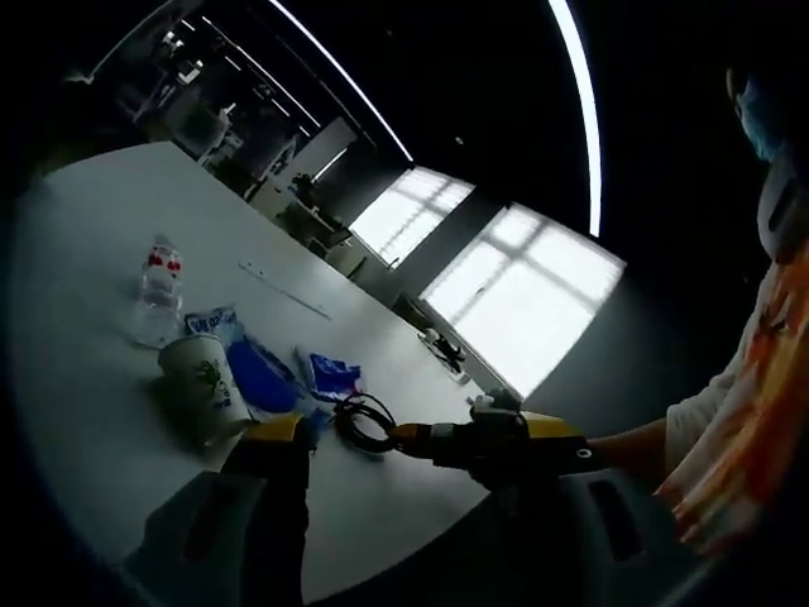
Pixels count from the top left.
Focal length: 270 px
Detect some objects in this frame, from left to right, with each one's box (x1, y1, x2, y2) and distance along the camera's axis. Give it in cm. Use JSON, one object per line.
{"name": "white paper cup", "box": [158, 335, 250, 446], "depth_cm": 14.8}
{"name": "blue plastic packet", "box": [186, 306, 303, 412], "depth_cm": 27.7}
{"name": "blue plastic packet", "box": [295, 348, 362, 402], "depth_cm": 40.8}
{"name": "black cable", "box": [334, 392, 397, 454], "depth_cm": 36.2}

